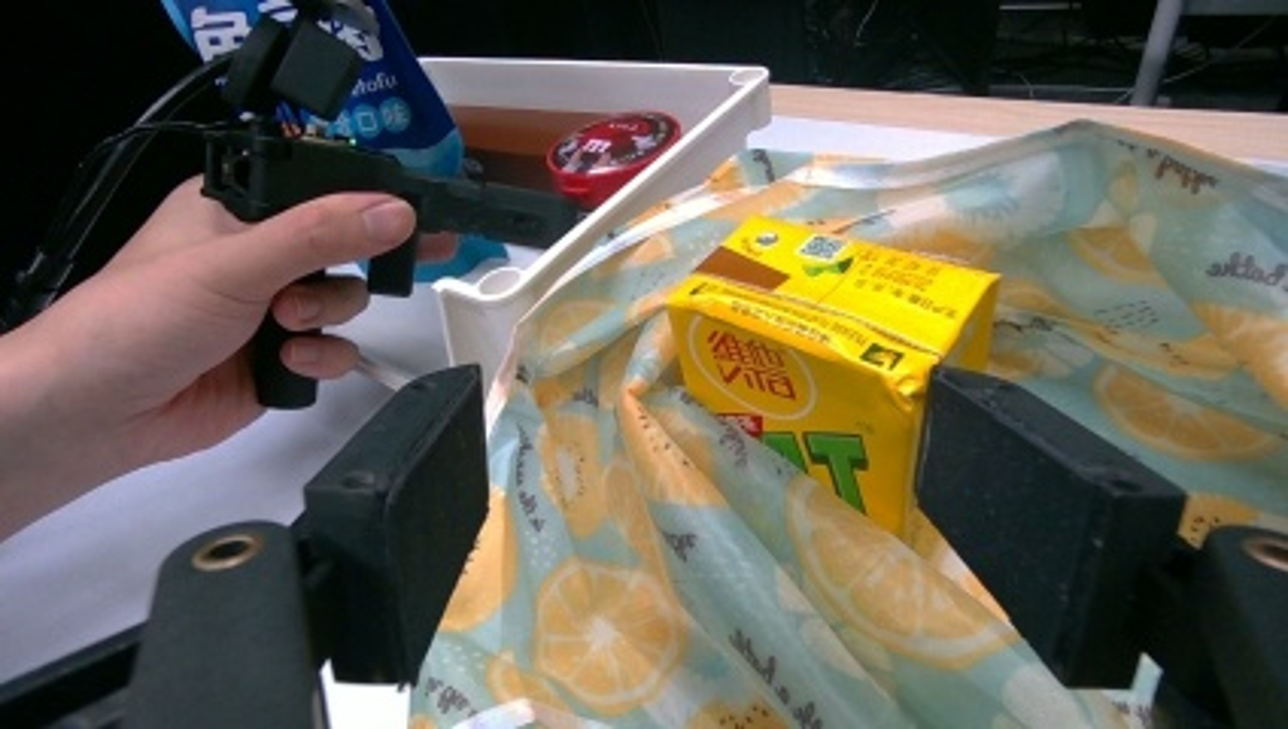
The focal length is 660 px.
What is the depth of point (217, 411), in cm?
26.4
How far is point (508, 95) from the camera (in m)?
0.431
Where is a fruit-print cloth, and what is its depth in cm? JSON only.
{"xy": [685, 596], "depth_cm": 15.5}
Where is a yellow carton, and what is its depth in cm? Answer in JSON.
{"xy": [821, 320], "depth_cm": 13.8}
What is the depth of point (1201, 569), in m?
0.061
